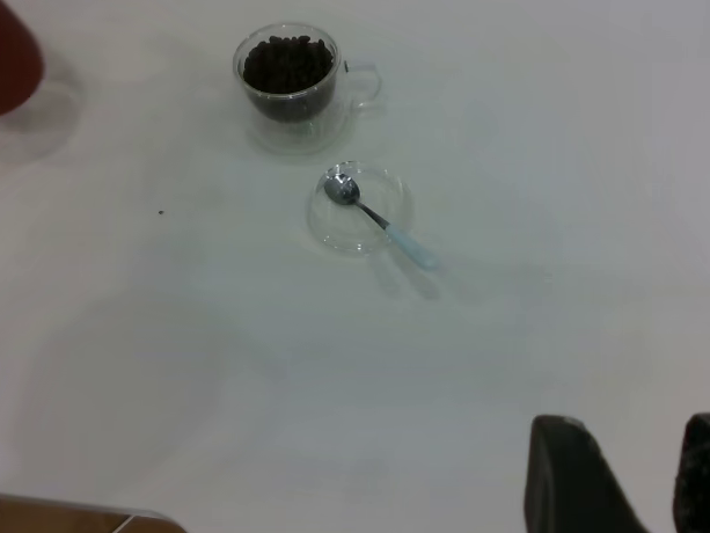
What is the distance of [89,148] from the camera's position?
0.617 m

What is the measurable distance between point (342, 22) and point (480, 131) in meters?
0.187

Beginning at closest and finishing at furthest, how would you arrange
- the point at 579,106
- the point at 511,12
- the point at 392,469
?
the point at 392,469 < the point at 579,106 < the point at 511,12

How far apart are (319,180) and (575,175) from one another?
0.207m

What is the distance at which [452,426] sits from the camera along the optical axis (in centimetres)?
46.9

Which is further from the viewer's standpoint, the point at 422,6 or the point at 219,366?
the point at 422,6

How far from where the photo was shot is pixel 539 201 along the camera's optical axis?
0.561m

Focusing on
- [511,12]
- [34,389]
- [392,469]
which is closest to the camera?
[392,469]

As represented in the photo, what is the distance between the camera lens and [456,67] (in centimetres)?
64.1

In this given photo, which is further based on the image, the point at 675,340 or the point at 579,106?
the point at 579,106

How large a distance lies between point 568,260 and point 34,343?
40.1cm

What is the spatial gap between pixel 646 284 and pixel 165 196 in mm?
382

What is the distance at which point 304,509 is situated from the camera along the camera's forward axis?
44.7cm

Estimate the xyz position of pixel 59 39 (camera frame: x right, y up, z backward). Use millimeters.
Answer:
(-287, 221, -693)

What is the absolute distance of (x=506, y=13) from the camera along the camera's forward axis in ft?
2.216

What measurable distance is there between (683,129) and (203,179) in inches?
15.75

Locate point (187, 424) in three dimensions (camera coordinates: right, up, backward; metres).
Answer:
(-0.115, -0.108, -0.482)

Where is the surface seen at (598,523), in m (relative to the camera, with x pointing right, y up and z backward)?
(0.030, -0.031, -0.087)

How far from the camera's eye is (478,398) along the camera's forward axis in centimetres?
47.9

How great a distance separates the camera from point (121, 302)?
535 millimetres

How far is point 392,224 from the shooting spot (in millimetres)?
559

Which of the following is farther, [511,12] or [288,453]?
[511,12]

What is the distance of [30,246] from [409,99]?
1.114 feet
